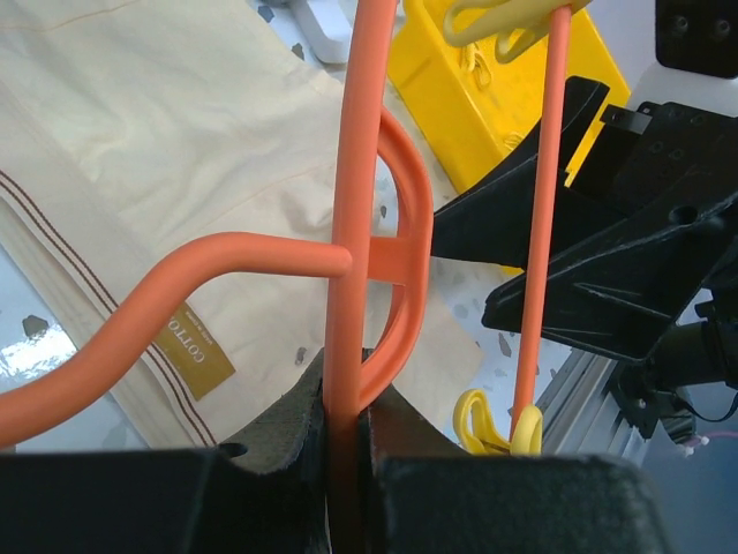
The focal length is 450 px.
Operator: The rod seen at (352, 231) — depth?
(1) 0.020 meters
(2) 0.053 meters
(3) 0.086 meters
(4) 0.032 meters
Robot: 3
Operator: Point (294, 178) — depth?
(1) 0.135 meters
(2) 0.269 meters
Robot: 2
Operator: am i right that point (204, 192) is further from camera than point (654, 306)
(1) Yes
(2) No
Robot: 1
Operator: What's the distance to the underwear seen at (174, 151) from the camera position?
(1) 0.435 meters
(2) 0.239 meters
(3) 0.792 meters
(4) 1.442 meters
Robot: 2
Operator: How far into the scene is point (540, 187), counting from the camera?
(1) 0.156 meters
(2) 0.535 meters
(3) 0.289 meters
(4) 0.993 meters
Robot: 1
Operator: Is it more than 0.4 meters from the camera to point (74, 143)?
(1) Yes
(2) No
Robot: 2
